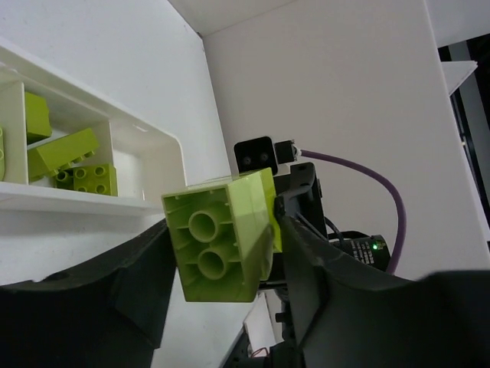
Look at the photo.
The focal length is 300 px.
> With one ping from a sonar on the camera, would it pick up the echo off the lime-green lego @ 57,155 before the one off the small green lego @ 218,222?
no
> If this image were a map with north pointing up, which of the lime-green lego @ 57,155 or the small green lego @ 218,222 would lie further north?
the lime-green lego
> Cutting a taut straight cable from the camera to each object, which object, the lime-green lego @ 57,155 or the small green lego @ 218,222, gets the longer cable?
the lime-green lego
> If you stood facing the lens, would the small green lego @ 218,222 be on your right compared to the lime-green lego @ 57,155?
no
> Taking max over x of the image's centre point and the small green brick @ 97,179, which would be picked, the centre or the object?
the centre
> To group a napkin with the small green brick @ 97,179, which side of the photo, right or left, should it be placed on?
left
